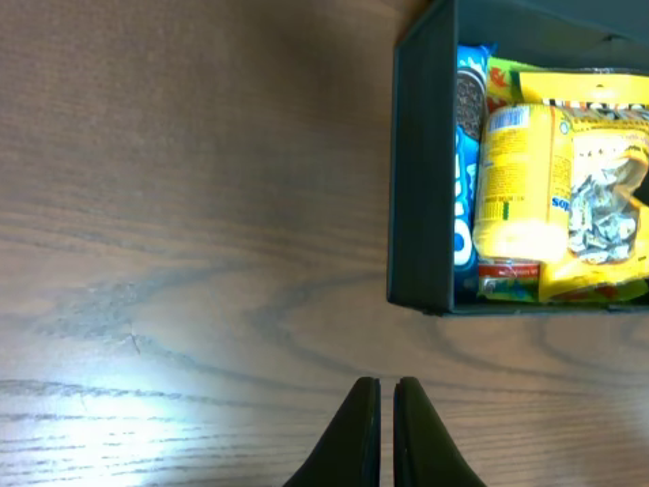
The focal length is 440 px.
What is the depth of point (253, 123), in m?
0.277
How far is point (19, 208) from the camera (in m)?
0.231
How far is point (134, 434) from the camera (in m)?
0.247
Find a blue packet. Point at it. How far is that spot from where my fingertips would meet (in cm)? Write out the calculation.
Where the fingertips would meet: at (380, 399), depth: about 9.5 cm
Blue packet: at (472, 56), depth: about 28.2 cm
Ahead = object depth - fingertip depth = 28.2 - 9.5 = 18.7 cm
Right of the fingertips: about 5.7 cm
Down from the fingertips: about -15.3 cm
Straight-line distance = sqrt(ahead^2 + right^2 + down^2) = sqrt(18.7^2 + 5.7^2 + (-15.3)^2) = 24.8 cm
